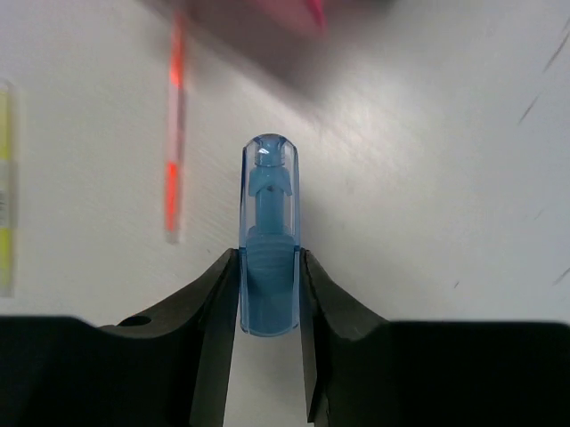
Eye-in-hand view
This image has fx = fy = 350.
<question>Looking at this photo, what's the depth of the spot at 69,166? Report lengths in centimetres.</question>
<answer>Roughly 23.7 cm</answer>
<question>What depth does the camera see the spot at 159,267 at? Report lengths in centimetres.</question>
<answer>Roughly 24.1 cm</answer>
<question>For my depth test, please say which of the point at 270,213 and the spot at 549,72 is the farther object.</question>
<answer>The spot at 549,72</answer>
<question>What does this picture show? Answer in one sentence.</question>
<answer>Seen from above, a black gripper pinches a shiny blue, see-through item over a light surface, with a blurry thin orange-red stick and a yellow object lying to the left.</answer>
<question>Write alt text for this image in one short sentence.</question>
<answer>A black two-fingered gripper holds a small, clear and blue object above a pale surface.</answer>
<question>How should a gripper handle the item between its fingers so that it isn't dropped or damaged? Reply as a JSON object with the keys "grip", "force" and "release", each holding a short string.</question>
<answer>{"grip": "keep both fingers closed on opposite sides of it", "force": "firm enough to stop slipping, but gentle enough not to crack it", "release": "lower it until it rests on a surface before opening the fingers"}</answer>
